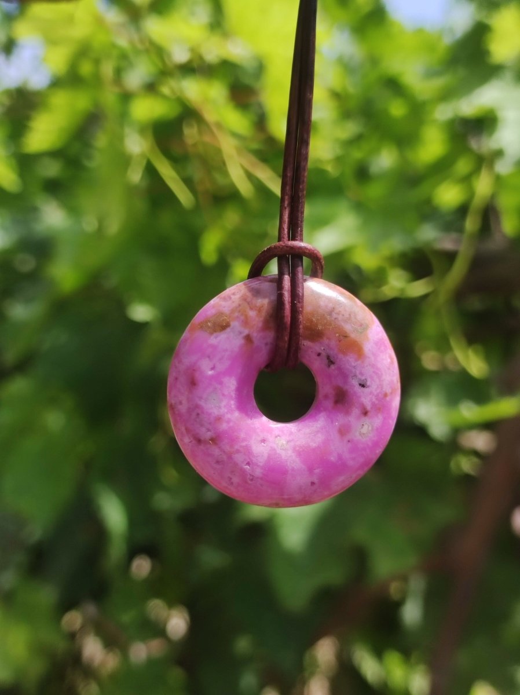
> From where this photo was taken, how far away is the spot at <83, 52>?
(A) 108.2 cm
(B) 59.7 cm
(C) 18.2 cm
(D) 33.0 cm
(C)
> How far is the spot at <343, 316> away from the pink stone donut pendant at <267, 442>?
(A) 8.7 cm
(B) 1.9 cm
(C) 4.1 cm
(D) 0.9 cm
(B)
> the depth at the pink stone donut pendant?
(A) 6.9 cm
(B) 12.5 cm
(B)
> Not the pixel distance, the real one: how far is the spot at <198, 366> from the spot at <83, 52>?
(A) 8.6 cm
(B) 13.2 cm
(A)
> Give me the depth of the spot at <198, 366>.
(A) 103.0 cm
(B) 25.3 cm
(C) 12.5 cm
(D) 51.1 cm
(C)
